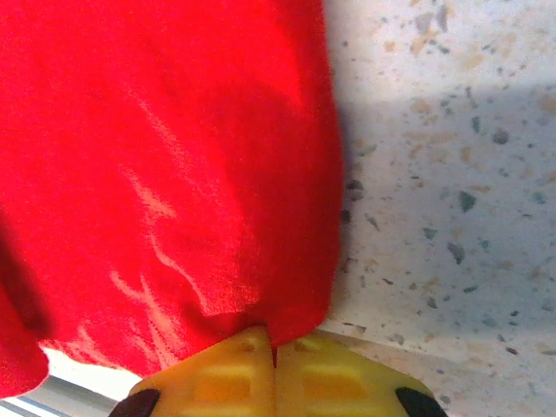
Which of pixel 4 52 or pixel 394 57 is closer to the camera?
pixel 394 57

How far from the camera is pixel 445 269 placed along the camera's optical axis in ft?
0.224

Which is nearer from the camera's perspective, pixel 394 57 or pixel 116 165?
pixel 394 57

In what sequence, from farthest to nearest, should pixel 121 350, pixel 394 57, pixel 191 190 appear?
pixel 121 350 → pixel 191 190 → pixel 394 57

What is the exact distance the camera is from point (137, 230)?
0.299 ft

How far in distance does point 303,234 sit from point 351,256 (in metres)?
0.010

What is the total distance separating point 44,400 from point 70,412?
20mm

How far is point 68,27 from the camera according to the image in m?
0.073

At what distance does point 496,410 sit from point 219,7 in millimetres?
94

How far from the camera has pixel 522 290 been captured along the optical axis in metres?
0.065

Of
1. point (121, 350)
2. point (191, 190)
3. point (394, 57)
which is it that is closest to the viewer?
point (394, 57)

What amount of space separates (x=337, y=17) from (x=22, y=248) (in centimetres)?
10.7

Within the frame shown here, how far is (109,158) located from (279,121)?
0.139 ft

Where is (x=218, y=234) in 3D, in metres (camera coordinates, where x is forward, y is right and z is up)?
(0.079, -0.012, -0.005)

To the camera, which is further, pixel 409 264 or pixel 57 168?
pixel 57 168

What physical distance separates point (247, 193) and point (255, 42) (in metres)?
0.027

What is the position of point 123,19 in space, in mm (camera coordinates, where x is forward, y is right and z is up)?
(68, -28, 34)

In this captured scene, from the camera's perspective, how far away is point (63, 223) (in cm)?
10.0

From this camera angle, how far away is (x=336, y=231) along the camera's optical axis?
73 millimetres

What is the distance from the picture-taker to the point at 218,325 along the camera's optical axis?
0.088 metres

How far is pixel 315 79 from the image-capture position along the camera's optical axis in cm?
6.1

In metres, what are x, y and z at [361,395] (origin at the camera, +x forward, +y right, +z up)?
(0.066, 0.015, -0.033)

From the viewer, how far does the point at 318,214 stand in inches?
2.81
